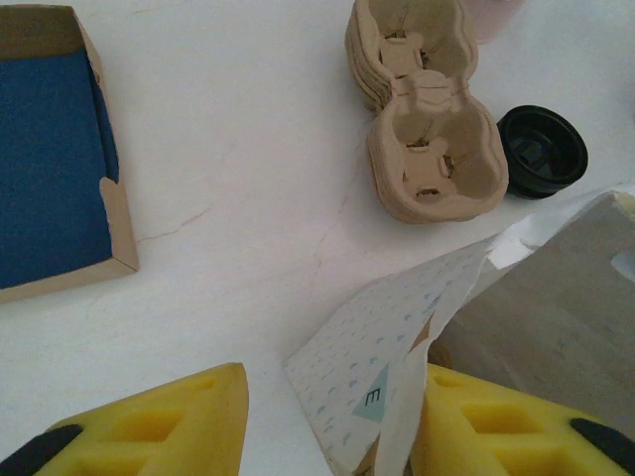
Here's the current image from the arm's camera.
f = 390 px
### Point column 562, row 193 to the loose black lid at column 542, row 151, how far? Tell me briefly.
Somewhere around 5.8 centimeters.

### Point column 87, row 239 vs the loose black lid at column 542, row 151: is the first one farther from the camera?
no

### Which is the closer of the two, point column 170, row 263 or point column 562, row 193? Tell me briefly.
Should be point column 170, row 263.

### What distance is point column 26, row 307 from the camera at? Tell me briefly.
Estimated at 29.7 centimeters.

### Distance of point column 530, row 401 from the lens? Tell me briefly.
7.0 centimeters or so.

